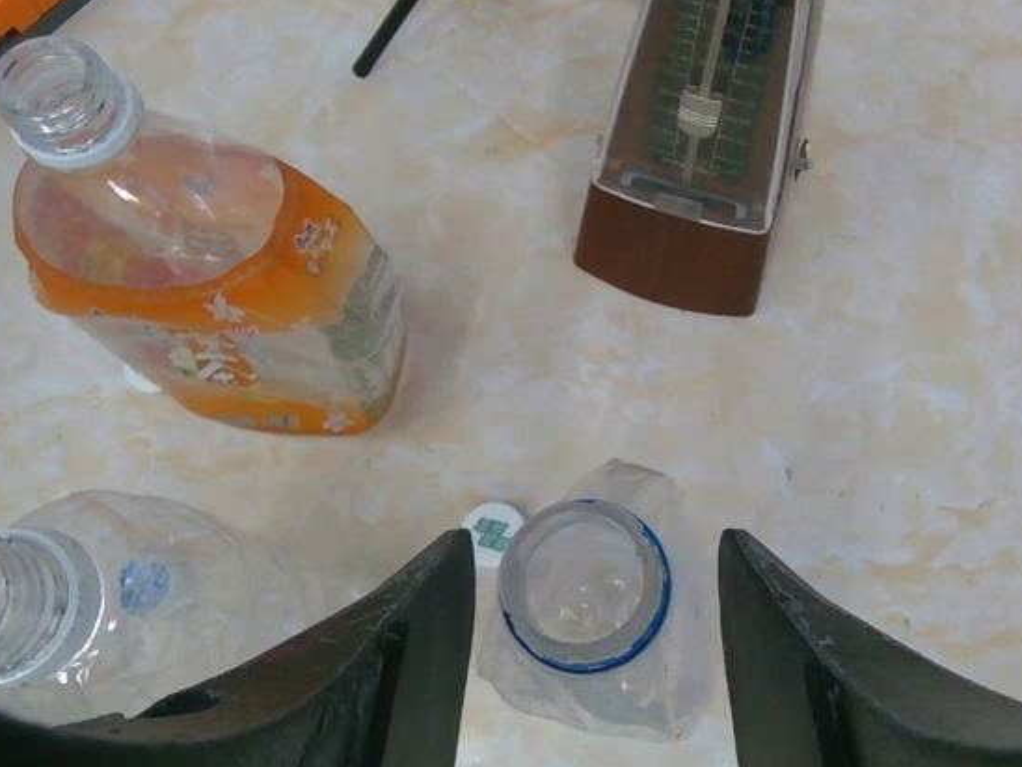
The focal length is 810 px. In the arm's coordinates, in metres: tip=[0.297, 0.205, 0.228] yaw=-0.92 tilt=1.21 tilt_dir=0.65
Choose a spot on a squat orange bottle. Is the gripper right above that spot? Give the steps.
Squat orange bottle: at (209, 263)
Going straight down, the gripper lands at: (597, 545)
Offset right in the image ≈ -0.114 m
Offset up in the image ≈ 0.093 m
Image right, in the arm's axes = (cos(yaw), sin(yaw)) = (cos(-0.92), sin(-0.92)) = (0.606, -0.796)
Image up, in the arm's axes = (-sin(yaw), cos(yaw)) = (0.796, 0.606)
Move = offset right * image right + offset up * image up = -0.114 * (0.606, -0.796) + 0.093 * (0.796, 0.606) = (0.005, 0.147) m
Target = tip + move = (0.297, 0.205) + (0.005, 0.147) = (0.302, 0.352) m
Distance to move = sqrt(0.005^2 + 0.147^2) = 0.147 m
Lined up (within 0.02 m)? 0.147 >= 0.02, so no
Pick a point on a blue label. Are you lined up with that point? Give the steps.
Blue label: at (144, 576)
Going straight down, the gripper lands at: (597, 545)
Offset right in the image ≈ -0.104 m
Offset up in the image ≈ -0.001 m
Image right, in the arm's axes = (cos(yaw), sin(yaw)) = (cos(-0.92), sin(-0.92)) = (0.606, -0.796)
Image up, in the arm's axes = (-sin(yaw), cos(yaw)) = (0.796, 0.606)
Move = offset right * image right + offset up * image up = -0.104 * (0.606, -0.796) + (-0.001) * (0.796, 0.606) = (-0.064, 0.082) m
Target = tip + move = (0.297, 0.205) + (-0.064, 0.082) = (0.233, 0.287) m
Distance to move = sqrt((-0.064)^2 + 0.082^2) = 0.104 m
Lined up (within 0.02 m)? 0.104 >= 0.02, so no
